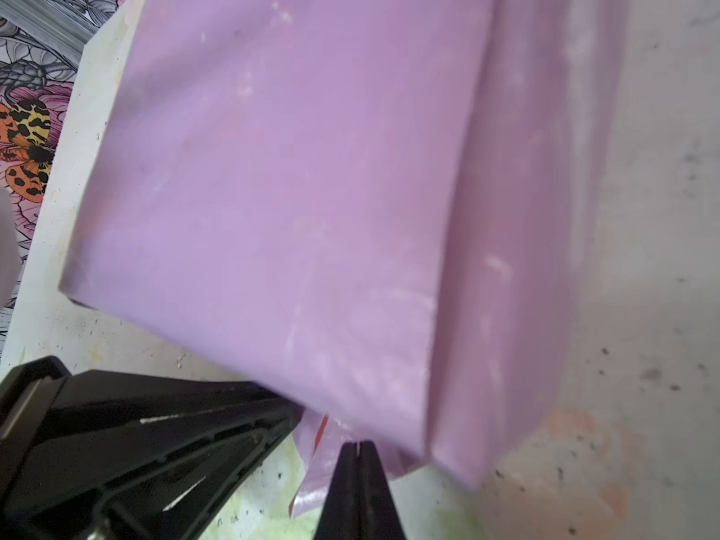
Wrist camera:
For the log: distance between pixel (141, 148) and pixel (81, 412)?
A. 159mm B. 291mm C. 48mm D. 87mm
D
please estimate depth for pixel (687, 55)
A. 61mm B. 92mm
B
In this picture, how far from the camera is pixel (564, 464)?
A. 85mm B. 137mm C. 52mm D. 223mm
A
